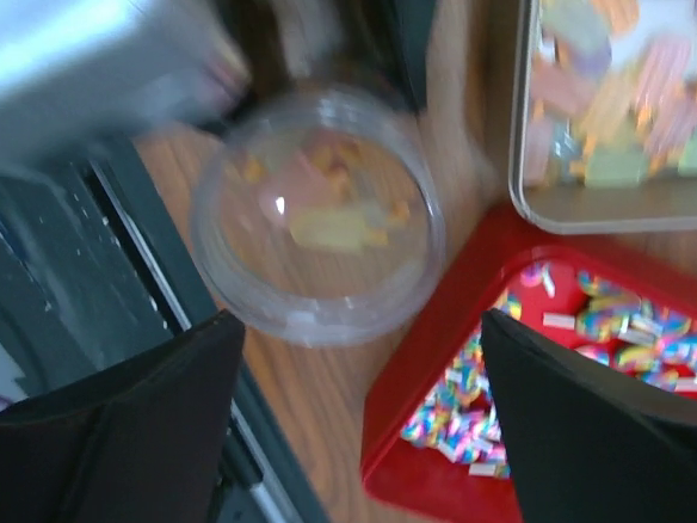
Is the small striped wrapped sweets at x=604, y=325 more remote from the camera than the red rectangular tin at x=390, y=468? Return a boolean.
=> false
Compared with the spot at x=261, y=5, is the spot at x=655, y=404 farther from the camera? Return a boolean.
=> false
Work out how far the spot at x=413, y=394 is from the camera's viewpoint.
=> 236mm
